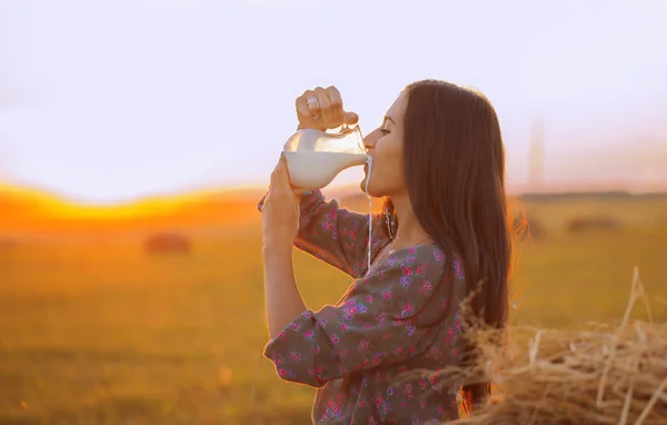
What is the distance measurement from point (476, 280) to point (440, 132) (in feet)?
1.35

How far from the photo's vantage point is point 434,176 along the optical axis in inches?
87.0

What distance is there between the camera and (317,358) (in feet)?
6.61

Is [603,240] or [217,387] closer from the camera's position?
[217,387]

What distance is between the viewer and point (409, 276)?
2.06m

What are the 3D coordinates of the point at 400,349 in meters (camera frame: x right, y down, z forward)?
(0.17, 0.35, 2.06)

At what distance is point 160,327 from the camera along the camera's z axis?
341 inches

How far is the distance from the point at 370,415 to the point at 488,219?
616 mm

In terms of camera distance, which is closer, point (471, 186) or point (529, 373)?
point (529, 373)

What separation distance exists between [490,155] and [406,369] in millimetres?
635

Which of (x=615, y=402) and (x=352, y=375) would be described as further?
(x=352, y=375)

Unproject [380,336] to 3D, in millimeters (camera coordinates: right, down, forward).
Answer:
(117, 306, 2016)

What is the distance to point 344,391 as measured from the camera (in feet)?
7.30

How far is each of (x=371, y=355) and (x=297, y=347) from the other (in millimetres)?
186

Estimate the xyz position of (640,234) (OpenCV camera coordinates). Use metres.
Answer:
(6.61, 0.47, 17.56)

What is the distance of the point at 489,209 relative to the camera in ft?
7.38

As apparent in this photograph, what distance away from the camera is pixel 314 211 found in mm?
2678

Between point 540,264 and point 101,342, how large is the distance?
7895mm

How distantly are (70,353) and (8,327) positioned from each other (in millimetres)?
1521

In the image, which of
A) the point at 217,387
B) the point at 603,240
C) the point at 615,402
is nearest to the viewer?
the point at 615,402

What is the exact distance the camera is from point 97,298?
10.7 m

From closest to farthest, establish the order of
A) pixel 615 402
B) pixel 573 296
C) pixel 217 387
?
1. pixel 615 402
2. pixel 217 387
3. pixel 573 296

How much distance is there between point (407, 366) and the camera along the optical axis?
83.7 inches
